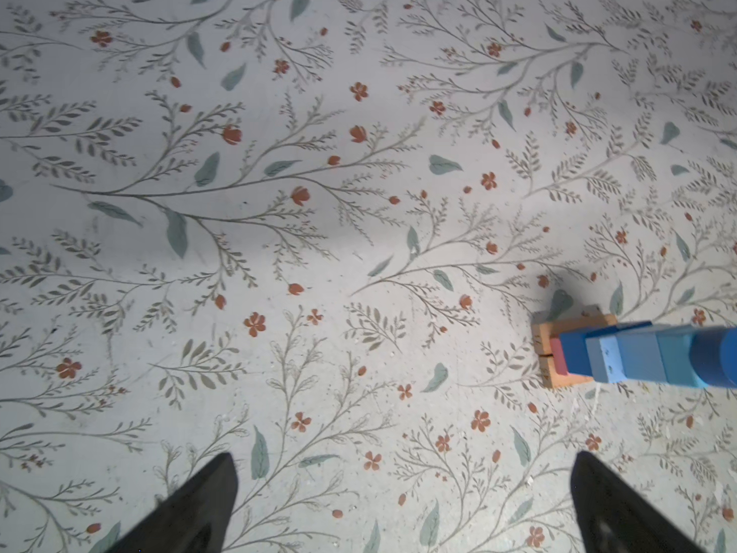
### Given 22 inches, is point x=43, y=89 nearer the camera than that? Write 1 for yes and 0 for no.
1

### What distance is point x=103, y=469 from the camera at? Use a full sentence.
Relative to the camera, point x=103, y=469 sits at a depth of 10.1 inches.

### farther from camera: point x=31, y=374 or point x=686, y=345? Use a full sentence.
Depth comparison of point x=31, y=374 and point x=686, y=345: the farther is point x=31, y=374.

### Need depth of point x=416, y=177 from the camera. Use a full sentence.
In this image, the depth of point x=416, y=177 is roughly 12.1 inches.

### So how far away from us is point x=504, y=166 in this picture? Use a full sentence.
From where the picture was taken, point x=504, y=166 is about 12.3 inches away.

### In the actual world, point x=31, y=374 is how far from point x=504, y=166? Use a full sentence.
The estimated distance from point x=504, y=166 to point x=31, y=374 is 15.9 inches.

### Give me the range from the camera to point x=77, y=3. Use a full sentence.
The depth of point x=77, y=3 is 12.3 inches.

